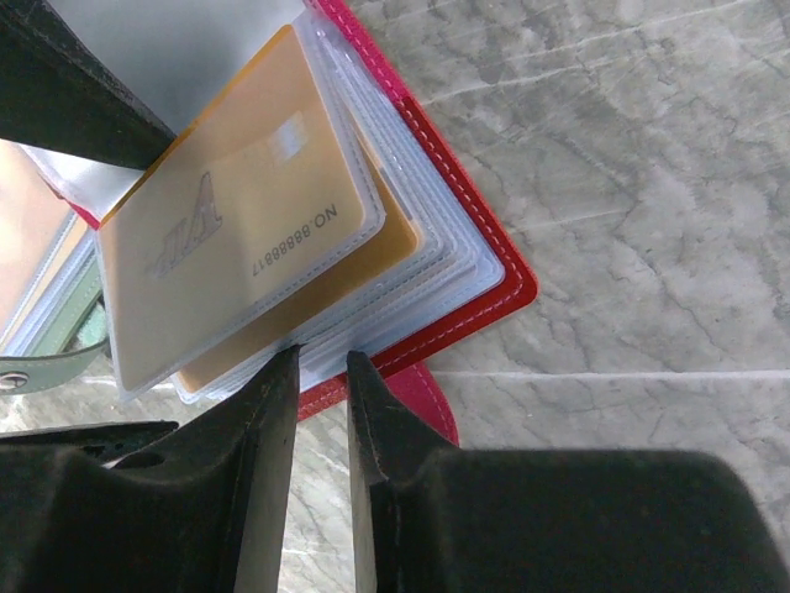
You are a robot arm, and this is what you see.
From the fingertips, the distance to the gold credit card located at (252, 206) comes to 5.1 centimeters.
